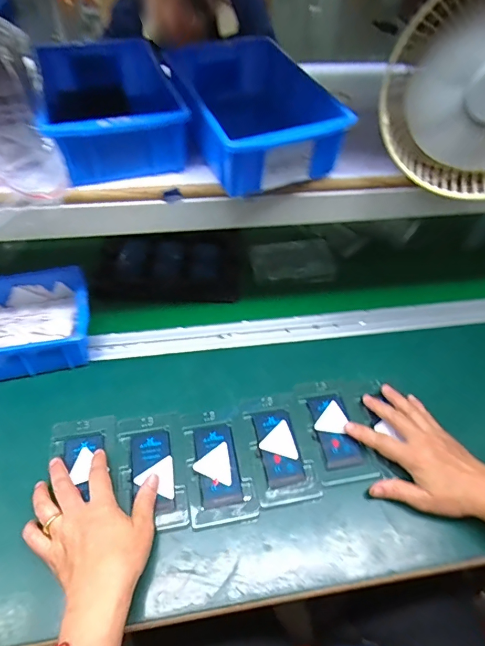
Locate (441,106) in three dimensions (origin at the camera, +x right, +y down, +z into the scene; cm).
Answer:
(18.7, -20.4, 39.5)

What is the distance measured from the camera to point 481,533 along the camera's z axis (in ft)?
1.445

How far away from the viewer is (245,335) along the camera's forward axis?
23.67 inches

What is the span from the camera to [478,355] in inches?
23.64

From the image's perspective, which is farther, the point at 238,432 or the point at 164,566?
the point at 238,432

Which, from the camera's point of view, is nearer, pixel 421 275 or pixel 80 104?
pixel 80 104

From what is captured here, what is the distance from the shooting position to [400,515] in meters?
0.454

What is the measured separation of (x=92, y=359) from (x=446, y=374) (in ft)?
1.615

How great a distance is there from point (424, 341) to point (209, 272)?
337 millimetres

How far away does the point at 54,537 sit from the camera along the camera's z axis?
393 millimetres

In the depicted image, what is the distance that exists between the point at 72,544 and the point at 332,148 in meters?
0.446

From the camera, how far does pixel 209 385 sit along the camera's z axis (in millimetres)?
536

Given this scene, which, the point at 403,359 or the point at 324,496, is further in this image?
the point at 403,359

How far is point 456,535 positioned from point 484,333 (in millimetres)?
300

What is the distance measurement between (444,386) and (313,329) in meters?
0.200

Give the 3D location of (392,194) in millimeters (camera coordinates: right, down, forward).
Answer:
(170, -146, 477)

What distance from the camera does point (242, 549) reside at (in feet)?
1.399

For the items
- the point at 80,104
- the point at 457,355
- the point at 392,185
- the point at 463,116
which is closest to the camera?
the point at 463,116

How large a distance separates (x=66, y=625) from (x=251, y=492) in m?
0.201

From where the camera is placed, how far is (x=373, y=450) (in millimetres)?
486

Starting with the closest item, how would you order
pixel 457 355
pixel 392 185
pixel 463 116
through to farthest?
pixel 463 116
pixel 392 185
pixel 457 355

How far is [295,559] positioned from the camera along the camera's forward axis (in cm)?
42.5

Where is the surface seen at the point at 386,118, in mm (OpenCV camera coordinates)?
(135, -192, 394)
